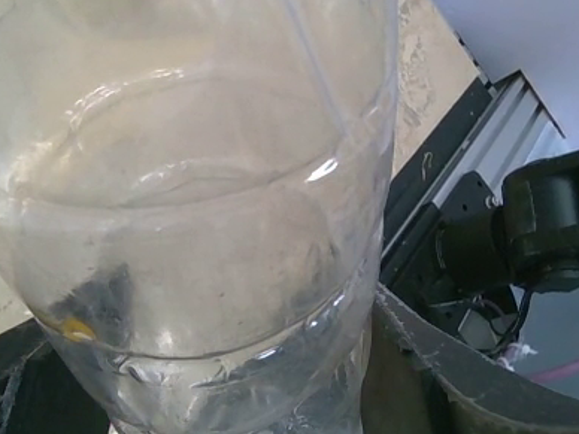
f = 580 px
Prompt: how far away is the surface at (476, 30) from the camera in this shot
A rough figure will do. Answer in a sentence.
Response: I'd say 68 cm.

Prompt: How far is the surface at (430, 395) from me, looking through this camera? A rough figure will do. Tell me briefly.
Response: Roughly 8 cm from the viewpoint.

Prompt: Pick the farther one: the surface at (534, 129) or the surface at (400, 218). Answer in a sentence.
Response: My answer is the surface at (534, 129).

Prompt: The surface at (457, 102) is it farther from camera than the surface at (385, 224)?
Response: yes

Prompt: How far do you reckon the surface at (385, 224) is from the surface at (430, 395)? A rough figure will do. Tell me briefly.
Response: Best guess: 42 cm.

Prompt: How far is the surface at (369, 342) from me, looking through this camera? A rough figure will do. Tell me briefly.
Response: Roughly 12 cm from the viewpoint.

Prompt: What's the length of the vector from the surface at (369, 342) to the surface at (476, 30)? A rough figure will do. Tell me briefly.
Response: approx 64 cm

